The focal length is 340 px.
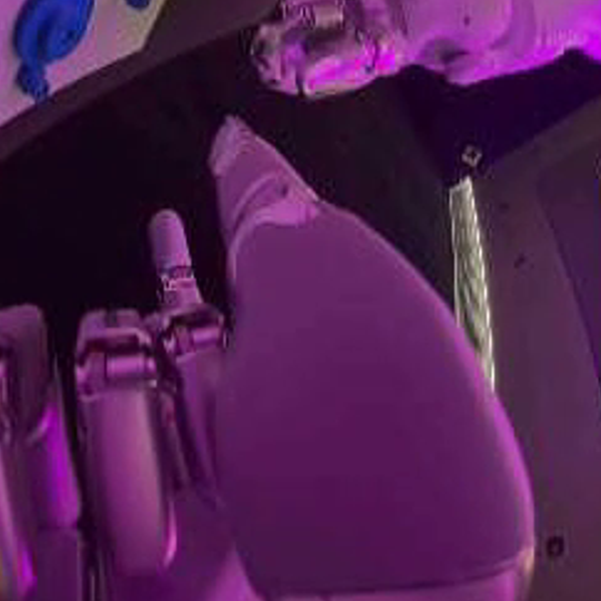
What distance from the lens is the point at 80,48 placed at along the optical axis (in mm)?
205

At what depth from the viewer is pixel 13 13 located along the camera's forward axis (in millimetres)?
118

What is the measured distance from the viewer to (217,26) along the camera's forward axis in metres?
0.461

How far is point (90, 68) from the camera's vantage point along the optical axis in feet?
0.796
